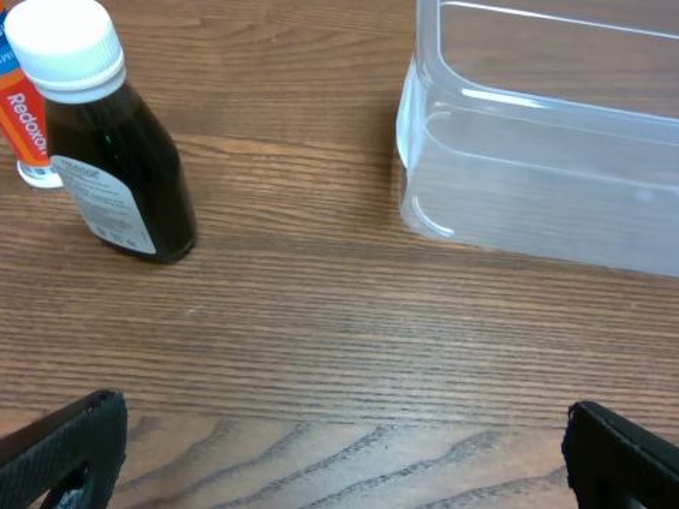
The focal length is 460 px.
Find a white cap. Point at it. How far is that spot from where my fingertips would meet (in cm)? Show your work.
Where the fingertips would meet: at (340, 419), depth ~ 9.5 cm
White cap: at (61, 33), depth ~ 13.6 cm
Ahead = object depth - fingertip depth = 13.6 - 9.5 = 4.1 cm
Right of the fingertips ~ -8.4 cm
Down from the fingertips ~ -10.1 cm
Straight-line distance = sqrt(ahead**2 + right**2 + down**2) = sqrt(4.1**2 + (-8.4)**2 + (-10.1)**2) = 13.8 cm
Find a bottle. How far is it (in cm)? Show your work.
Pixel: (113, 154)
Edge pixels: (51, 155), (146, 107)
Size in pixels = sqrt((146 - 51)**2 + (155 - 107)**2) = 106 px
Real size ~ 4.0 cm
Distance from the camera = focal length * real size / size in pixels = 460 * 4.0 / 106 = 17.4 cm
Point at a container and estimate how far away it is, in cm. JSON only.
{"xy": [583, 160], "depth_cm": 19.1}
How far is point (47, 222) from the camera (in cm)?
22.8
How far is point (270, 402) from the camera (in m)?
0.19
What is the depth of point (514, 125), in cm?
17.9
